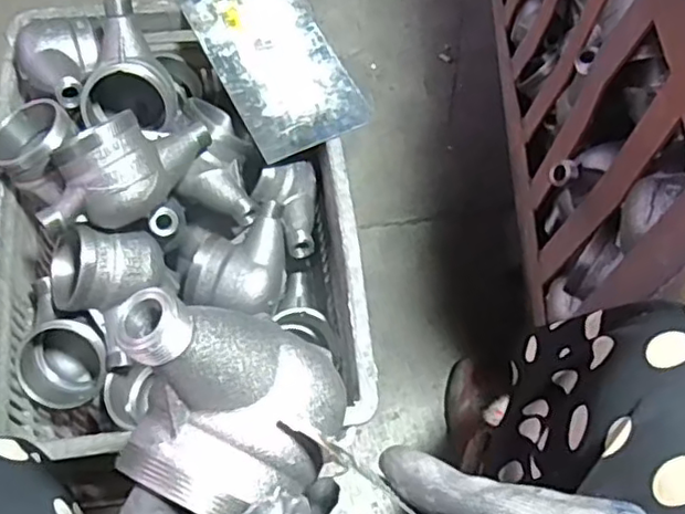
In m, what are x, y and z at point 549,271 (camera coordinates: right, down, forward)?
(0.236, 0.016, 0.786)

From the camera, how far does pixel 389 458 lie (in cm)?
27.6

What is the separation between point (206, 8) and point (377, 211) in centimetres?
38.9

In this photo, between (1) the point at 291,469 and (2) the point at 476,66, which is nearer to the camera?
(1) the point at 291,469

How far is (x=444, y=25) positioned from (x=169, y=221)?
2.490 feet

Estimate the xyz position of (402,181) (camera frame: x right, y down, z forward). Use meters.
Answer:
(0.093, -0.116, 1.067)

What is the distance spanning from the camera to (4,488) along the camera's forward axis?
1.218 ft

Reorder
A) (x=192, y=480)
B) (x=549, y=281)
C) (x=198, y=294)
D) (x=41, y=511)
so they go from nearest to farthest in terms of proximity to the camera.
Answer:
(x=192, y=480) → (x=41, y=511) → (x=198, y=294) → (x=549, y=281)

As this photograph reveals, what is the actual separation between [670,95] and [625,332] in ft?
0.71

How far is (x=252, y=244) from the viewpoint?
2.292ft

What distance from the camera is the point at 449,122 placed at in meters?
1.12

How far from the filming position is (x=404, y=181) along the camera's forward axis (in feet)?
3.50

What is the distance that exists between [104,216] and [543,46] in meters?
0.61

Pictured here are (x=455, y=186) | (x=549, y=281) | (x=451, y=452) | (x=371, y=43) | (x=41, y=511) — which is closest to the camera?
(x=41, y=511)

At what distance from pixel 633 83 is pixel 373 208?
0.43 metres

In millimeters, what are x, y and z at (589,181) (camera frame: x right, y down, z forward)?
(251, -76, 703)

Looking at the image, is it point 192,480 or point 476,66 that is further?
point 476,66

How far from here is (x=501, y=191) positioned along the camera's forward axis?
1049mm

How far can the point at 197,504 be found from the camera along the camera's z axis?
0.864ft

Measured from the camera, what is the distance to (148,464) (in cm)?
27.1

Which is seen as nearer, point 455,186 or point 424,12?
point 455,186

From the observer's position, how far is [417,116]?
3.695 ft

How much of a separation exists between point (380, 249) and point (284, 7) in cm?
36.7
